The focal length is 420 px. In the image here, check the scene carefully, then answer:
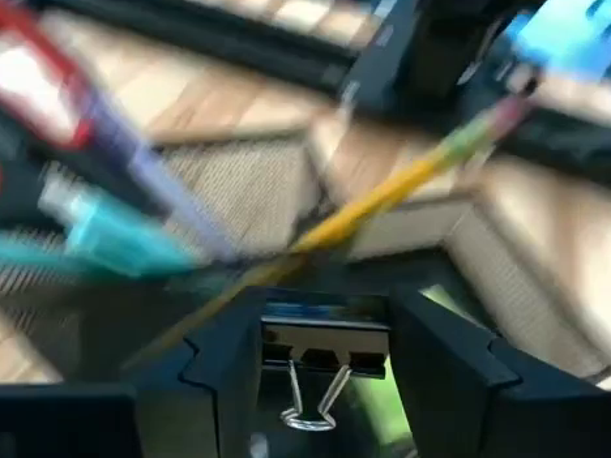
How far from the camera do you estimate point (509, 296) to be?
0.22 meters

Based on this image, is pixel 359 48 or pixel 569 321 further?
pixel 359 48

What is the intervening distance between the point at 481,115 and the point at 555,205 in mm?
86

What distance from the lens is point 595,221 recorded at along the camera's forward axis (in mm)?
303

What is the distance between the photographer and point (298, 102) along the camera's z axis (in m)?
0.36

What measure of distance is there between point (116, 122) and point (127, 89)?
0.24 m

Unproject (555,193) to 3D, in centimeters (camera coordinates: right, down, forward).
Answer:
(18.4, -2.6, 31.7)

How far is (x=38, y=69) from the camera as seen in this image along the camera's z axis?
34.0 cm

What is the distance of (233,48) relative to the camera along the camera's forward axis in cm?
37.5

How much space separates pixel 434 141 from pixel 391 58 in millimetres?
92

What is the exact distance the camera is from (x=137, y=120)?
31.3 centimetres

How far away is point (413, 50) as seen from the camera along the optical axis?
1.048 feet

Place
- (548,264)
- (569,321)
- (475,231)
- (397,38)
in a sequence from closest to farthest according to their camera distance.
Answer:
(569,321), (475,231), (548,264), (397,38)

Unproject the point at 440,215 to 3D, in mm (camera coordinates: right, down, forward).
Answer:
(75, -7, 237)

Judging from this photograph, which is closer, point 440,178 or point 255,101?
point 440,178

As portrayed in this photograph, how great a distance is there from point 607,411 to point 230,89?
35.6 cm

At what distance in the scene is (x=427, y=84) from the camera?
32.7 centimetres
